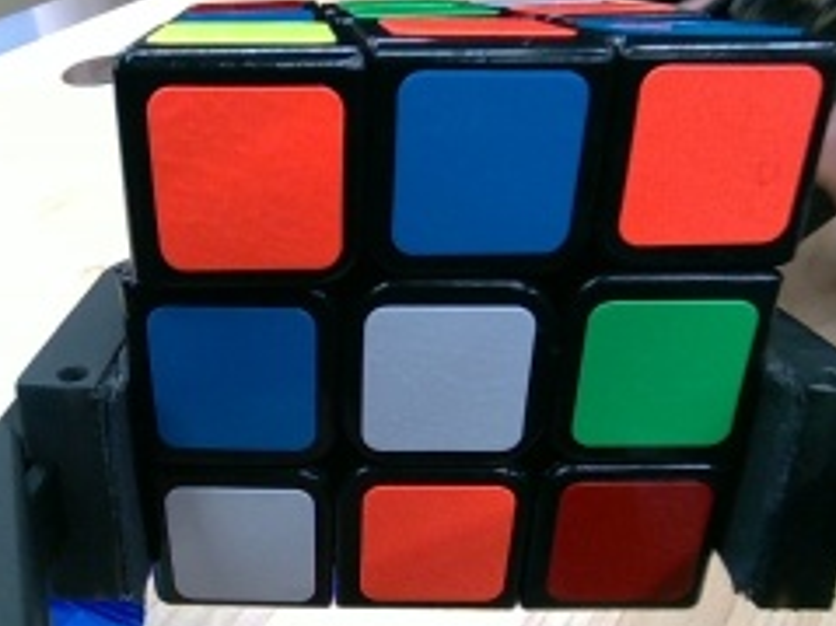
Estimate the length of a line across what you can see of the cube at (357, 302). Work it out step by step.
Physical size ≈ 6.3 cm
Endpoints: (127, 302), (774, 302)
Apparent size = 774 - 127 = 647 px
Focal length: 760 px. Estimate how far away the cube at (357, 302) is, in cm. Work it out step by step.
Depth = focal length · physical size / apparent size = 760 · 6.3 / 647 = 7.4 cm
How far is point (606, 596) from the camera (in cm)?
8.5
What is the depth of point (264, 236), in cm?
7.1
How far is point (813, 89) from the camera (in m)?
0.067
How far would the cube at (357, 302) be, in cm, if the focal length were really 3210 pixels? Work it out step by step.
Depth = focal length · physical size / apparent size = 3210 · 6.3 / 647 = 31.3 cm
